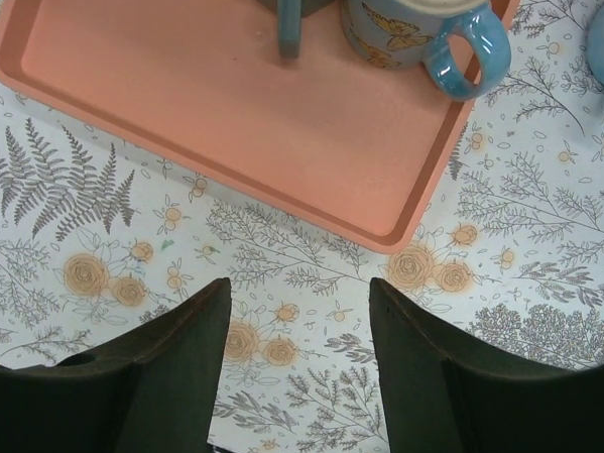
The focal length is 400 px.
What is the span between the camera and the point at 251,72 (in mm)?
313

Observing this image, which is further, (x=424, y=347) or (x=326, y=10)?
(x=326, y=10)

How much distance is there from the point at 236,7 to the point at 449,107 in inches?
7.21

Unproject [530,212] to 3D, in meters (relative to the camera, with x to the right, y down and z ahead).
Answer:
(0.201, -0.012, 0.346)

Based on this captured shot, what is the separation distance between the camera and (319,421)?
1.225 feet

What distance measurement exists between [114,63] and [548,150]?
0.365 m

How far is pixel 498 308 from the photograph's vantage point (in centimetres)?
35.8

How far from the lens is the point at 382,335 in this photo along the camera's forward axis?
12.3cm

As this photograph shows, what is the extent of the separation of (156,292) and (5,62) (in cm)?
21.1

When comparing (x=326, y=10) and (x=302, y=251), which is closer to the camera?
(x=326, y=10)

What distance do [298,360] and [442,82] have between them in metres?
0.263

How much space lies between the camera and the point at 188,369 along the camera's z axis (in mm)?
95

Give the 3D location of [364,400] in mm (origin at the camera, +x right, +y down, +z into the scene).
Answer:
(59, 165, 371)

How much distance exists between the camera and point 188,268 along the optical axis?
35.1 centimetres

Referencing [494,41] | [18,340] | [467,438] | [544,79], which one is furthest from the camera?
[18,340]

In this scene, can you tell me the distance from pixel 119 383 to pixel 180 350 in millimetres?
29

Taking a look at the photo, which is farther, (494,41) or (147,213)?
(147,213)

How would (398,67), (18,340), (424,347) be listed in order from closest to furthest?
1. (424,347)
2. (398,67)
3. (18,340)

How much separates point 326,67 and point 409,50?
73 mm

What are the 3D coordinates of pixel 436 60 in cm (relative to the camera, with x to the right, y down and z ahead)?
(9.6, -11.9, 28.4)

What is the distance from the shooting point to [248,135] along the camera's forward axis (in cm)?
32.0

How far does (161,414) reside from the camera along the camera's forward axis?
0.078 metres

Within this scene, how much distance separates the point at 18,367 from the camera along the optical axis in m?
0.363
